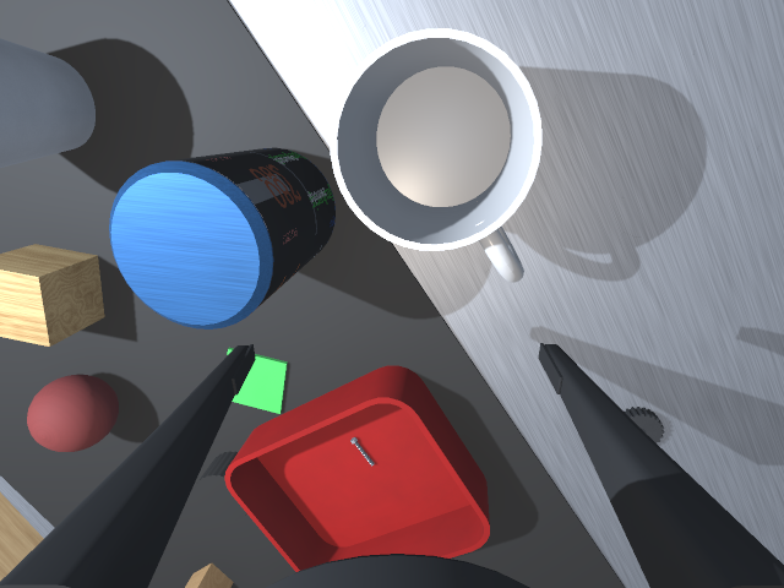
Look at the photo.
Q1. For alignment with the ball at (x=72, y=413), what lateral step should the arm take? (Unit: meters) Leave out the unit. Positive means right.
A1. -0.23

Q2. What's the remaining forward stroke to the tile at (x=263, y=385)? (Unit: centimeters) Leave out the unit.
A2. 13

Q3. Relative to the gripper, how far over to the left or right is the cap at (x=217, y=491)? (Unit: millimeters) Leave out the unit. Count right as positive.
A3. -138

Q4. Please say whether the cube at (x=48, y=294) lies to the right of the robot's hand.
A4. Nope

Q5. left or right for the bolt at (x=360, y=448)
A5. left

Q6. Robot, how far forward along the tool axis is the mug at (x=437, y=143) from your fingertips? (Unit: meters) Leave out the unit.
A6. 0.13

